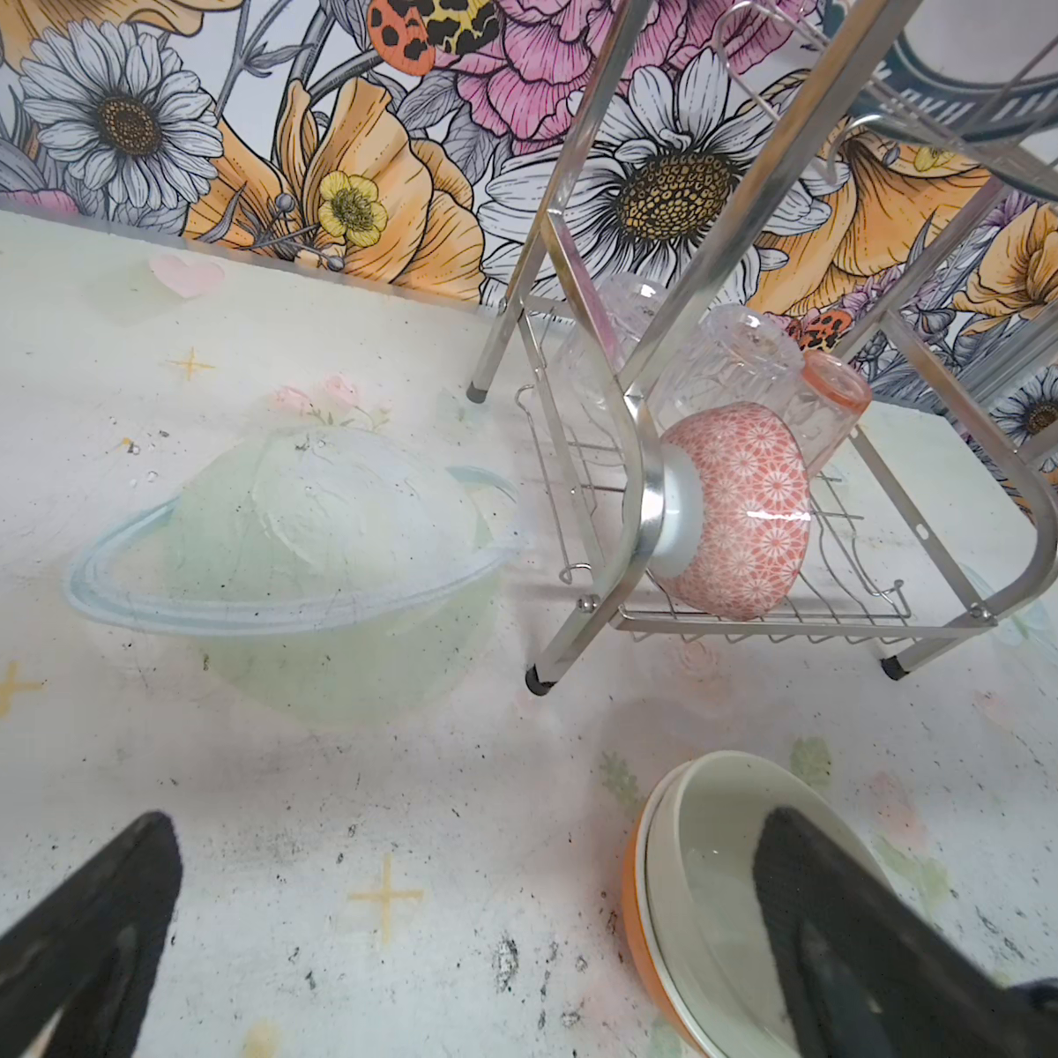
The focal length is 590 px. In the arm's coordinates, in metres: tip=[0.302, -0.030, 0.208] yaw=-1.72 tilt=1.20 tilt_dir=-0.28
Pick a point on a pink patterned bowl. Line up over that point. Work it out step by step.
Pink patterned bowl: at (731, 553)
Where the gripper would land: (310, 981)
Gap right in the image ≈ 0.166 m
Gap up in the image ≈ 0.153 m
Image right, in the arm's axes = (cos(yaw), sin(yaw)) = (cos(-1.72), sin(-1.72)) = (-0.149, -0.989)
Image up, in the arm's axes = (-sin(yaw), cos(yaw)) = (0.989, -0.149)
Move = gap right * image right + gap up * image up = 0.166 * (-0.149, -0.989) + 0.153 * (0.989, -0.149) = (0.127, -0.187) m
Goal = tip + move = (0.302, -0.030) + (0.127, -0.187) = (0.429, -0.217) m
Length of the move = sqrt(0.127^2 + (-0.187)^2) = 0.226 m
Lined up already (within 0.02 m)? 0.226 >= 0.02, so no
